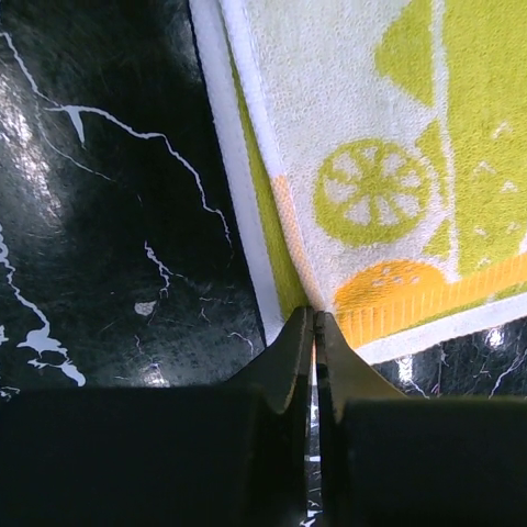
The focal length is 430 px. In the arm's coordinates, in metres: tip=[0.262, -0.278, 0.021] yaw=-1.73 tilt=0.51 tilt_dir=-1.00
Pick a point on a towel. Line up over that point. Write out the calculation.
Towel: pixel (447, 165)
Spot straight below the gripper: (304, 305)
Error right in the picture: about 0.044 m
Error up in the picture: about 0.053 m
Picture right, in the arm's axes = (cos(yaw), sin(yaw)) = (cos(-1.73), sin(-1.73)) = (-0.159, -0.987)
Picture up, in the arm's axes = (-sin(yaw), cos(yaw)) = (0.987, -0.159)
Move = error right * picture right + error up * picture up = 0.044 * (-0.159, -0.987) + 0.053 * (0.987, -0.159) = (0.045, -0.052) m
New position = tip + move = (0.262, -0.278) + (0.045, -0.052) = (0.307, -0.330) m
Distance to move = sqrt(0.045^2 + (-0.052)^2) = 0.069 m
Lined up already (within 0.02 m)? 0.069 >= 0.02, so no
